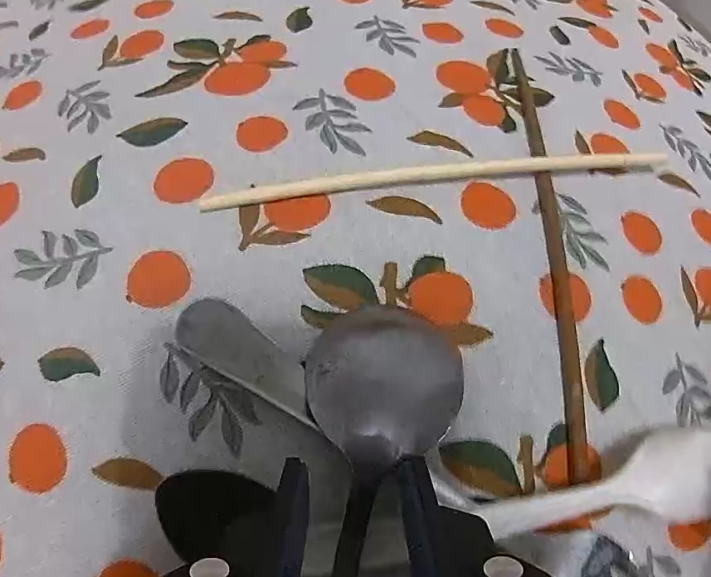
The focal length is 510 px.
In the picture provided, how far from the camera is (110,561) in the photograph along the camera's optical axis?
112 mm

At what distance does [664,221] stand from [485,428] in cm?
12.7

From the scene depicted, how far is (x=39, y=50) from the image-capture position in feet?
0.685

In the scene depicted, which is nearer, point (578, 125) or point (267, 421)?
point (267, 421)

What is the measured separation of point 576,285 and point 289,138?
116 mm

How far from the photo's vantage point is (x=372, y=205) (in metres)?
0.174

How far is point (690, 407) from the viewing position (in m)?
0.150

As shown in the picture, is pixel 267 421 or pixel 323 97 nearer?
pixel 267 421

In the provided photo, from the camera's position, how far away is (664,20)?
11.54 inches

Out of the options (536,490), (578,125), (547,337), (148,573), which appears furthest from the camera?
(578,125)

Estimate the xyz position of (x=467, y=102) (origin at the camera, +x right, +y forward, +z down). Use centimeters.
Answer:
(4.7, 20.5, -8.1)

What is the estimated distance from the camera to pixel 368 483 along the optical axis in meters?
0.120

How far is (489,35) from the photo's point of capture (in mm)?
235

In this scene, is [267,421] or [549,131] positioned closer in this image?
[267,421]

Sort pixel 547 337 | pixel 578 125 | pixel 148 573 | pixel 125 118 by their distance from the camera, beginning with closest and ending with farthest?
1. pixel 148 573
2. pixel 547 337
3. pixel 125 118
4. pixel 578 125

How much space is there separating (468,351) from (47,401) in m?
0.129

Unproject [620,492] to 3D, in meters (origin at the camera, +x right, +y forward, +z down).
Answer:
(0.078, 0.127, 0.058)

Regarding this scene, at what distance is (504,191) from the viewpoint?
0.184 m

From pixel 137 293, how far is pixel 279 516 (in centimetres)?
9.3

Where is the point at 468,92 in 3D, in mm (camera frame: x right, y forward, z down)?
(49, 209, -87)

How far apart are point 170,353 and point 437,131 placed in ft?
0.425

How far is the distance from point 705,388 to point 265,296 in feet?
0.525

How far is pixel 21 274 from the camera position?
149mm
